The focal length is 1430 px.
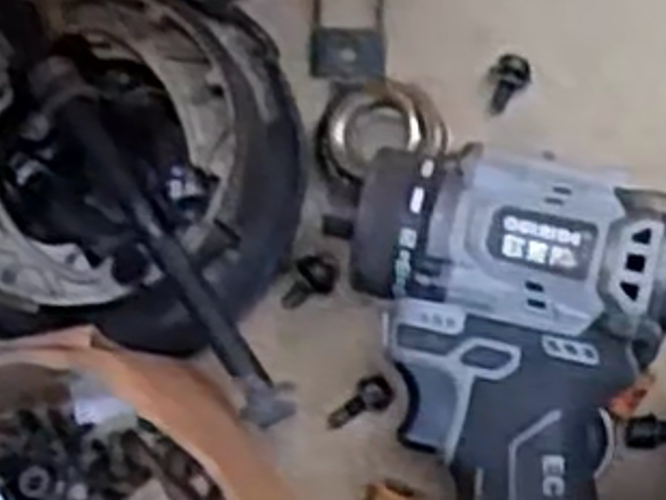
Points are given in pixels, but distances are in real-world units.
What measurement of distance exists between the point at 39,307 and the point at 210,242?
5.5 centimetres

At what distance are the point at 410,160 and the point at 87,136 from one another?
99mm

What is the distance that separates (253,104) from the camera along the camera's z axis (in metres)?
0.471

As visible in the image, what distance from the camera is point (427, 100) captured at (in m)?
0.499

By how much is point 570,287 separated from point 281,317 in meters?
0.116

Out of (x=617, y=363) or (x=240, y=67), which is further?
(x=240, y=67)

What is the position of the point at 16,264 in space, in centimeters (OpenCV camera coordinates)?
(-9.6, 0.5, 46.1)

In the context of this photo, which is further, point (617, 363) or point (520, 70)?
point (520, 70)

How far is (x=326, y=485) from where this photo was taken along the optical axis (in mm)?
483

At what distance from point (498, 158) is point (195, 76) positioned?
0.100 meters

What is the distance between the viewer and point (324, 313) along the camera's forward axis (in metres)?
0.502

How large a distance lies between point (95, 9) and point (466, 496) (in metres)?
0.194

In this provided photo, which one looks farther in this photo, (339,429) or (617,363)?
(339,429)

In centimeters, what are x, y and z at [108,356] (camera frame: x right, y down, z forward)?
(-6.1, 3.0, 40.9)

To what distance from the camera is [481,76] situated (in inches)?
19.77

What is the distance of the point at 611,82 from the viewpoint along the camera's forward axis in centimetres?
49.5

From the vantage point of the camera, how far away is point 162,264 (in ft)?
1.465

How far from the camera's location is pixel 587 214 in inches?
16.84

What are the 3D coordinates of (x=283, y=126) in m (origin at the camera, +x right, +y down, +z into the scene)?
(-0.016, -0.040, 0.483)

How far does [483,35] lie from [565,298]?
119mm

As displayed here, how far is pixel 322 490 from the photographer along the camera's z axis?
0.483 metres
